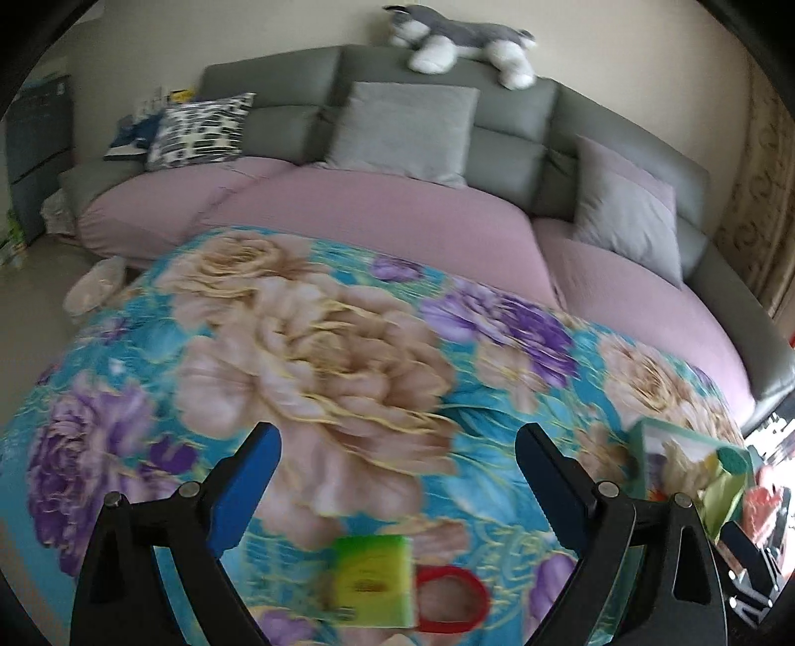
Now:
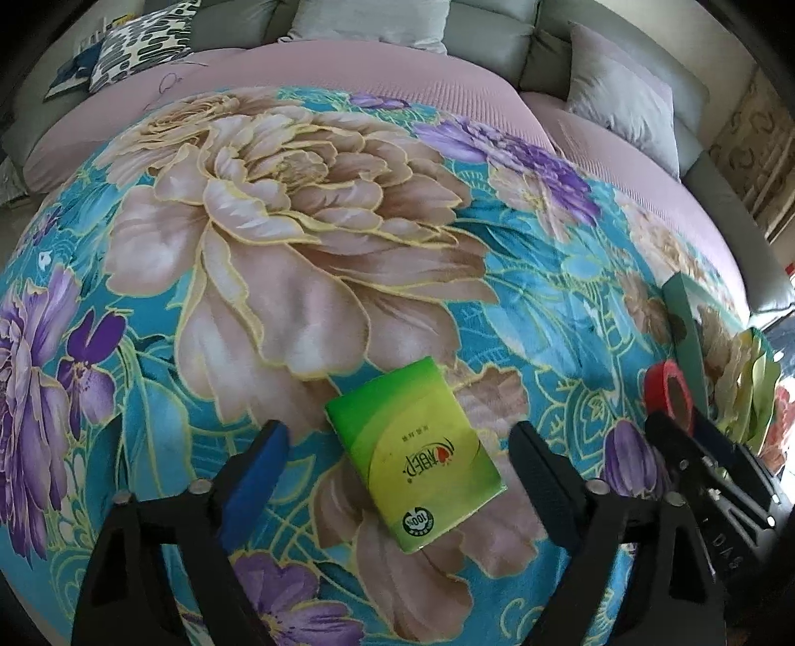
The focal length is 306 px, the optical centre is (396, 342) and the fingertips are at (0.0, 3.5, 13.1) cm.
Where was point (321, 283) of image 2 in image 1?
[337, 456]
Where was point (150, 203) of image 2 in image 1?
[212, 358]
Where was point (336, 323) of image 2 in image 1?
[344, 485]
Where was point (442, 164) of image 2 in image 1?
[438, 347]
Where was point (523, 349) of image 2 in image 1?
[471, 507]
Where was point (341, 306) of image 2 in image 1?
[348, 474]
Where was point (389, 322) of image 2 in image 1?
[379, 487]
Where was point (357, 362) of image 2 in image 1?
[356, 511]
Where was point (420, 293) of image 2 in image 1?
[401, 468]
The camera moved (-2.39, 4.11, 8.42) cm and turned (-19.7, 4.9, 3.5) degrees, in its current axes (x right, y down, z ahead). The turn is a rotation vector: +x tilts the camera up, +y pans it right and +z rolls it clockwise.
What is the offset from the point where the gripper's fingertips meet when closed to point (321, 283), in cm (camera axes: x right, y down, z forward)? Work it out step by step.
Match in image 1: (337, 456)
Lens distortion: too large to triangulate
Estimated depth ≈ 14.8 cm
Right of the camera = (x - centre x) · depth / focal length = (321 - 396) · 14.8 / 306 = -3.6 cm
Down from the camera = (y - centre y) · depth / focal length = (283 - 342) · 14.8 / 306 = -2.9 cm
From the fingertips = (right, down, depth) - fingertips = (-3.6, -2.9, 14.8) - (0.0, 3.5, 13.1) = (-3.6, -6.4, 1.7) cm
Would the fingertips close on that exact spot? no
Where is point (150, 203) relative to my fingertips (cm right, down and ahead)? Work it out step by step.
Match in image 1: (212, 358)
Lens distortion: too large to triangulate
Estimated depth ≈ 14.4 cm
Right of the camera ≈ -17.1 cm
Down from the camera ≈ -9.6 cm
From the fingertips = (right, down, depth) - fingertips = (-17.1, -9.6, 14.4) - (0.0, 3.5, 13.1) = (-17.1, -13.1, 1.3) cm
Would the fingertips close on that exact spot? no
